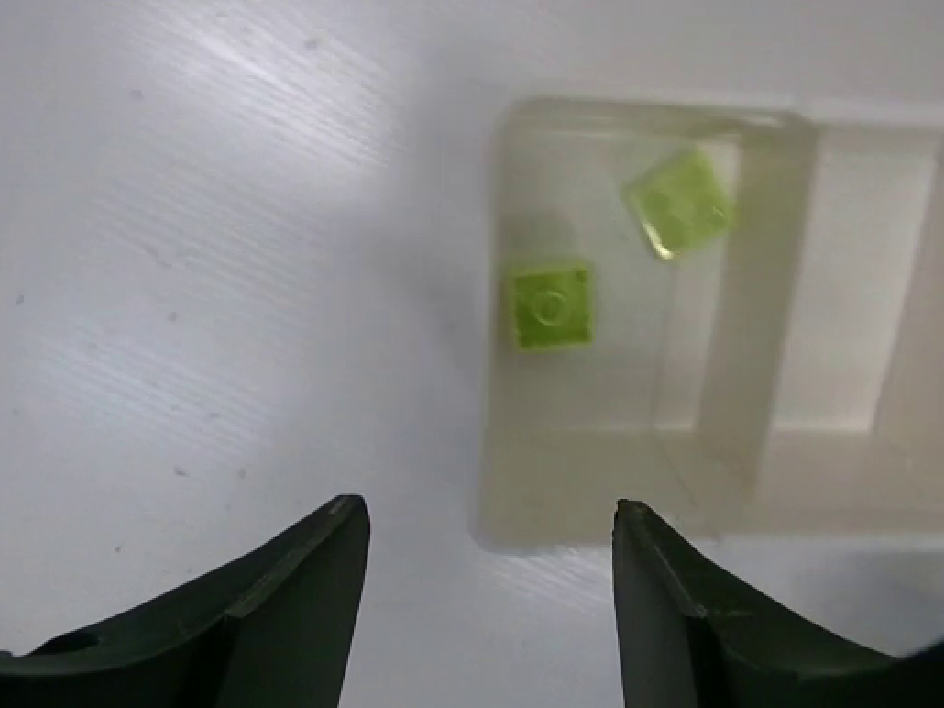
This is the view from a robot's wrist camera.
Viewing the camera frame correctly, on which side of the gripper is the small lime brick @ x=680, y=206, left or right?
right
To measure how far the small lime brick @ x=680, y=206 is from the gripper, holding the tape's zero end at the small lime brick @ x=680, y=206, which way would the tape run as seen from the camera, right or left?
left
